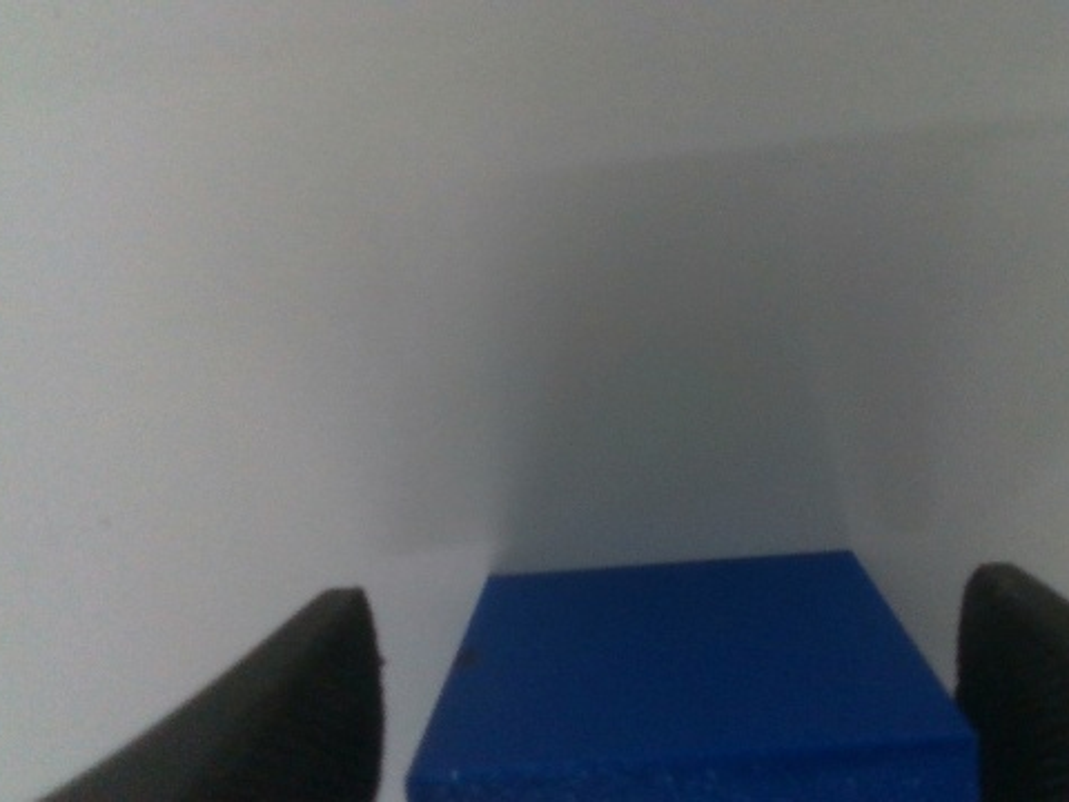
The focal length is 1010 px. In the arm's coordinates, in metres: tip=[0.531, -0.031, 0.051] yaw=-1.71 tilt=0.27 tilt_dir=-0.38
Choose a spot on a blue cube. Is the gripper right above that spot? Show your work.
Blue cube: at (689, 678)
Going straight down, the gripper lands at: (672, 647)
Error right in the picture: about 0.001 m
Error up in the picture: about -0.003 m
Picture right, in the arm's axes = (cos(yaw), sin(yaw)) = (cos(-1.71), sin(-1.71)) = (-0.139, -0.990)
Picture up, in the arm's axes = (-sin(yaw), cos(yaw)) = (0.990, -0.139)
Move = error right * picture right + error up * picture up = 0.001 * (-0.139, -0.990) + (-0.003) * (0.990, -0.139) = (-0.003, -0.001) m
Target = tip + move = (0.531, -0.031) + (-0.003, -0.001) = (0.528, -0.032) m
Distance to move = sqrt((-0.003)^2 + (-0.001)^2) = 0.003 m
Lined up (within 0.02 m)? 0.003 < 0.02, so yes
